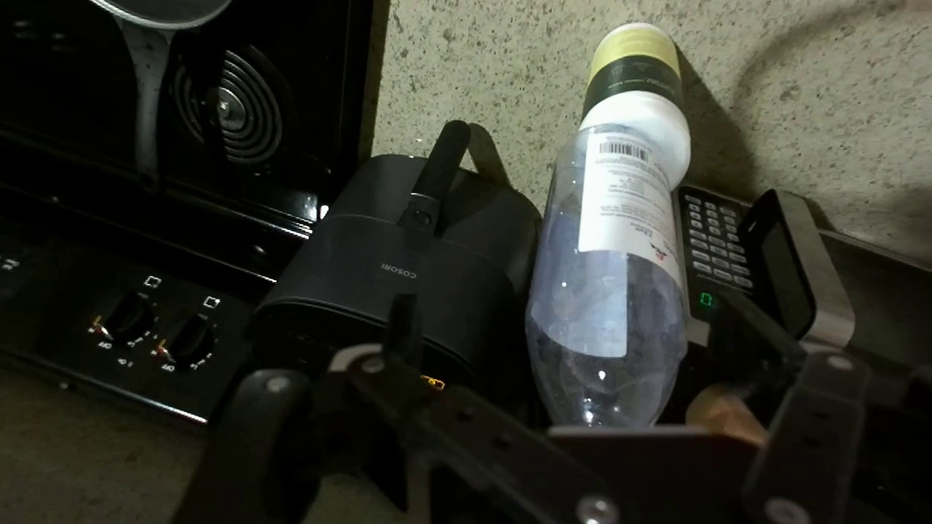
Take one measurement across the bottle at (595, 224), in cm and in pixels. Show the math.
True span ≈ 7.3 cm
Endpoints: (544, 223), (674, 226)
Apparent span = √((674 - 544)² + (226 - 223)²) = 130 px
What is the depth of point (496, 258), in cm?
58.8
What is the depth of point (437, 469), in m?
0.10
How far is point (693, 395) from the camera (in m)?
0.44
